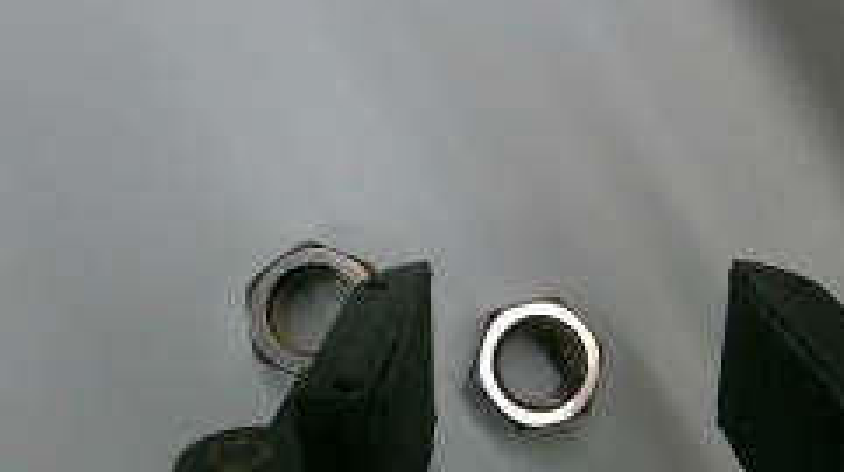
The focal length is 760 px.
1. Can I get the width of the nut seen at <541, 319>? Roughly is fine. Use a full sentence.
From the image, the width of the nut seen at <541, 319> is estimated at 2cm.
2. Report the depth value at the nut seen at <541, 319>. Roughly is fine. Use a full sentence.
The nut seen at <541, 319> sits 13cm from the camera.
